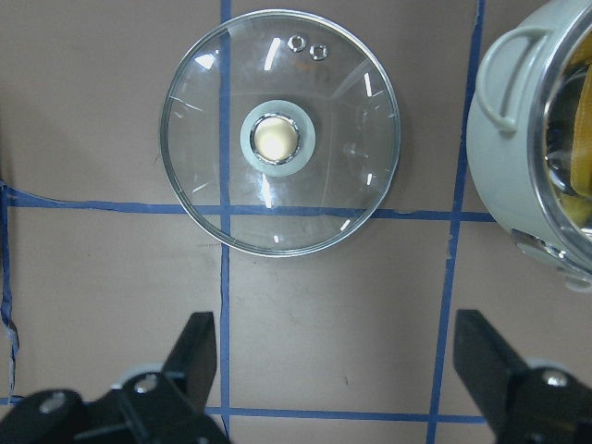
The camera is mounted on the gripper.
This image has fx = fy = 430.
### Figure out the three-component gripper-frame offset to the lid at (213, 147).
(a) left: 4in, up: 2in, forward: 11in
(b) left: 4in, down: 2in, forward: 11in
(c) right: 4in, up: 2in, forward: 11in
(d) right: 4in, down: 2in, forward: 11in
a

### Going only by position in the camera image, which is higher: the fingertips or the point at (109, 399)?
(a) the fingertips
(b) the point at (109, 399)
a

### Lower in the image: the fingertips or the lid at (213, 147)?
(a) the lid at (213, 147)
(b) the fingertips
b

